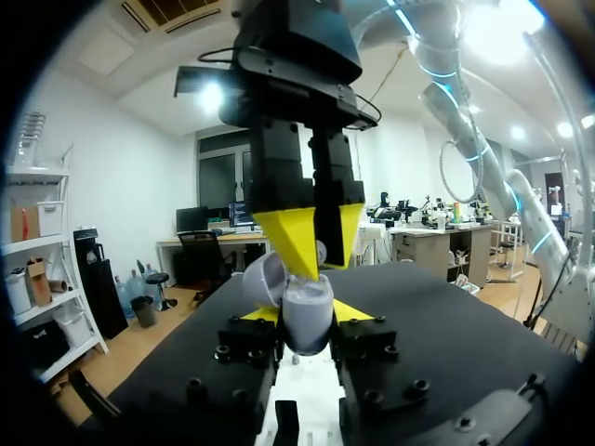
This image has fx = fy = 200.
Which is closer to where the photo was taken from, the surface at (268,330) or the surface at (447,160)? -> the surface at (268,330)
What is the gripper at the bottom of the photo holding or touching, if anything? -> A small, rounded pale grey object
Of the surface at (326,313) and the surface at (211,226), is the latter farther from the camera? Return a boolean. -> True
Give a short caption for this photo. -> Two robot grippers meeting in a lab
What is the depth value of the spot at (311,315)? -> Approximately 8 cm.
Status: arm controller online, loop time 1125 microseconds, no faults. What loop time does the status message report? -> The reported loop time is 1125 microseconds.
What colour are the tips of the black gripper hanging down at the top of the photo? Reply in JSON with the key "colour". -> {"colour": "yellow"}
